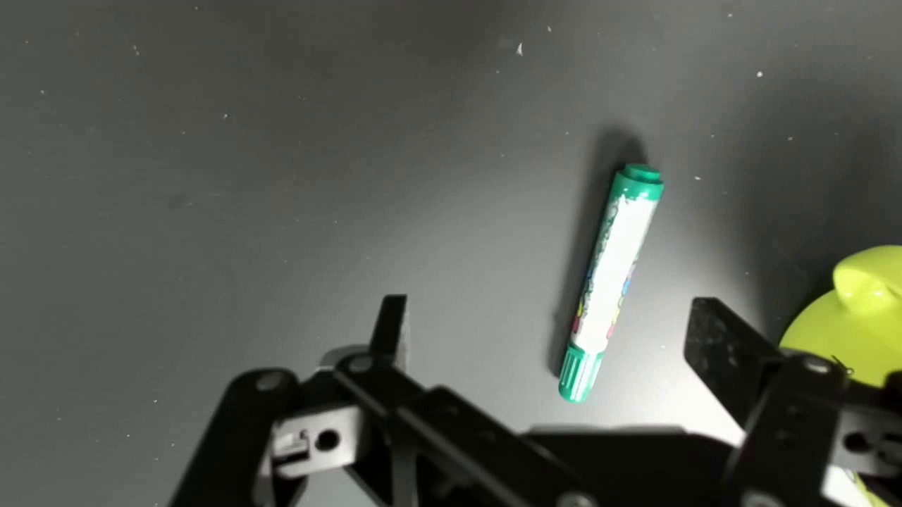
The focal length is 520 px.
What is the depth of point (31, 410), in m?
0.306
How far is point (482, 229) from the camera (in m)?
0.238
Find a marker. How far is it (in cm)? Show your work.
Position in the image: (612, 271)
Edge pixels: (584, 277), (627, 289)
Size in the image = √((627 − 584)² + (289 − 277)²) = 45 px
Real size ≈ 1.9 cm
Distance = focal length × real size / size in the image = 520 × 1.9 / 45 = 22.0 cm
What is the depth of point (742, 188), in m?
0.220
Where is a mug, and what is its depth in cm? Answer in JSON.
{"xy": [834, 334], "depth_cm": 21.8}
